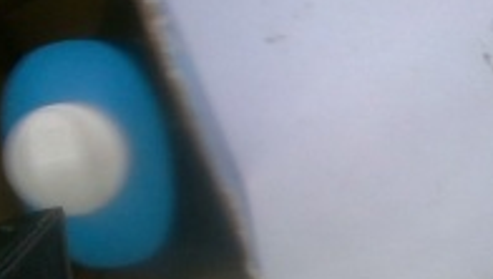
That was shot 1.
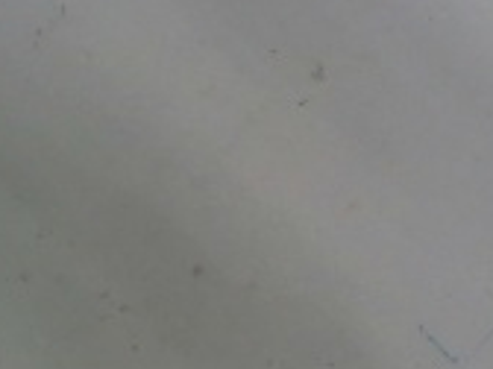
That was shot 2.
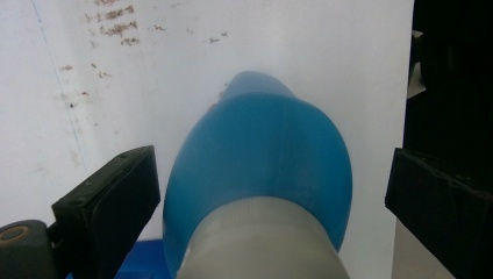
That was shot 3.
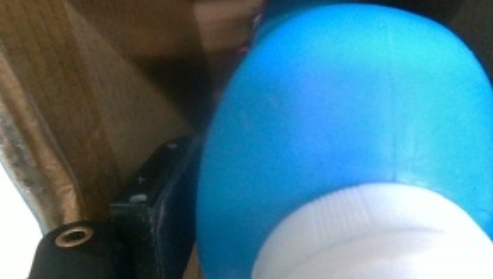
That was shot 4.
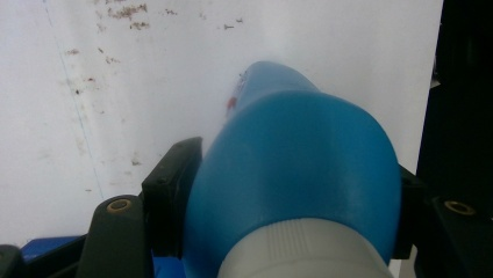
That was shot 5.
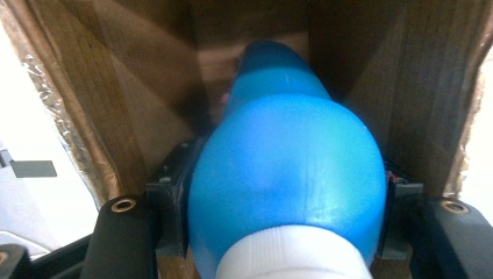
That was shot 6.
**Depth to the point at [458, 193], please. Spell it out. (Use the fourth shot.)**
sixty-two millimetres

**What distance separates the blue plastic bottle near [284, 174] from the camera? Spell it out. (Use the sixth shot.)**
sixty-one millimetres

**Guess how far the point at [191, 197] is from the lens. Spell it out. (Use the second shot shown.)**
one hundred sixty-seven millimetres

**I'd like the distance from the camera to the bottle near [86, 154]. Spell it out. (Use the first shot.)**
one hundred seventy-six millimetres

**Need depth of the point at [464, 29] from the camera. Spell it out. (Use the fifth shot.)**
three hundred seventy-six millimetres

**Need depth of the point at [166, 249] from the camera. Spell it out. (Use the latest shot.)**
seventy-four millimetres

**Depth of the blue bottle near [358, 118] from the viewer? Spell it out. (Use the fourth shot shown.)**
sixty millimetres

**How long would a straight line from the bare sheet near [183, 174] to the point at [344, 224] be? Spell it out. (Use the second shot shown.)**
forty-four millimetres

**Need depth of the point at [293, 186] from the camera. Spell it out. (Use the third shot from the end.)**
sixty-three millimetres

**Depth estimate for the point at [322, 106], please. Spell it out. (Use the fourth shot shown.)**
sixty-one millimetres

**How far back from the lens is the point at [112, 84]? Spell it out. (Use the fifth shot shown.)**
two hundred eleven millimetres

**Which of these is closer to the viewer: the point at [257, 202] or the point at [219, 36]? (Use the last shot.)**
the point at [257, 202]

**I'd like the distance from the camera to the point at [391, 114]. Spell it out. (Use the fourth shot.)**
sixty millimetres

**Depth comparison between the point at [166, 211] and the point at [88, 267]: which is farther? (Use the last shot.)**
the point at [166, 211]

